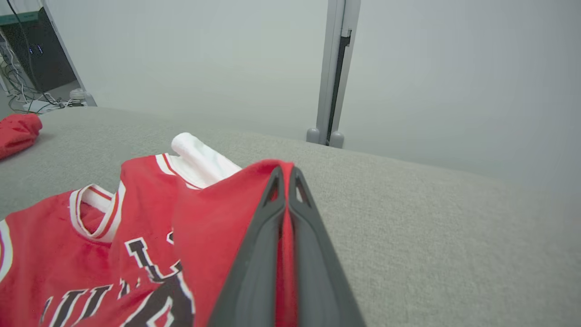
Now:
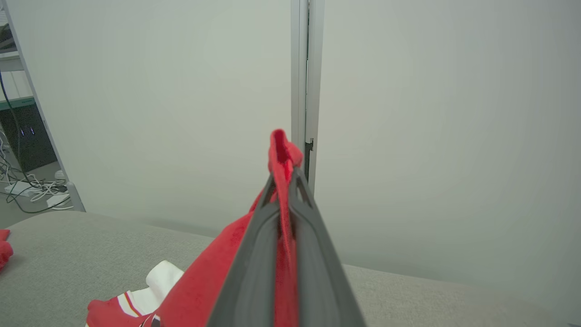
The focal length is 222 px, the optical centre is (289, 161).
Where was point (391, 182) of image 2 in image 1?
[434, 85]
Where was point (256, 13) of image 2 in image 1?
out of view
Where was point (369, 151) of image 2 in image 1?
[416, 45]
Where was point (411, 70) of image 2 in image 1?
out of view
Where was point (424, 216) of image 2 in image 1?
[462, 126]
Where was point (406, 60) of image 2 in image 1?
out of view
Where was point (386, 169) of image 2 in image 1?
[430, 68]
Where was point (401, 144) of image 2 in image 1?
[455, 36]
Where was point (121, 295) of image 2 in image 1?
[159, 155]
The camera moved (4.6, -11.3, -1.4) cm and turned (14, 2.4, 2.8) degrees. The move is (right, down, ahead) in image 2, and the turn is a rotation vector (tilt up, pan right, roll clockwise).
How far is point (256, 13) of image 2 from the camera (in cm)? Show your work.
Match in image 1: out of view, so can't triangulate
Depth: about 49.6 cm
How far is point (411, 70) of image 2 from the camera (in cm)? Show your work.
Match in image 1: out of view, so can't triangulate
Depth: about 45.4 cm
